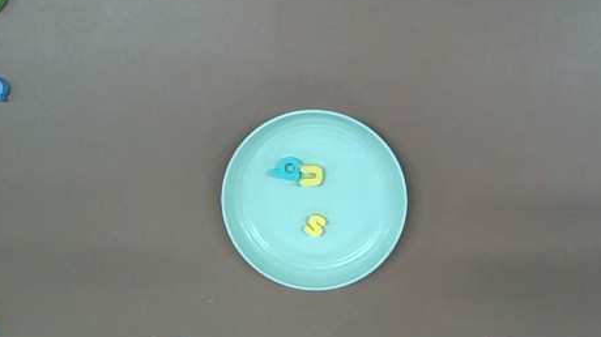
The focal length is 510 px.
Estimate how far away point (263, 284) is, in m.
0.585
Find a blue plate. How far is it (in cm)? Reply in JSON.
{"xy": [361, 193], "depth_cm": 56.0}
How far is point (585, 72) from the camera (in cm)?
54.7
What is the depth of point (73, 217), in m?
0.568
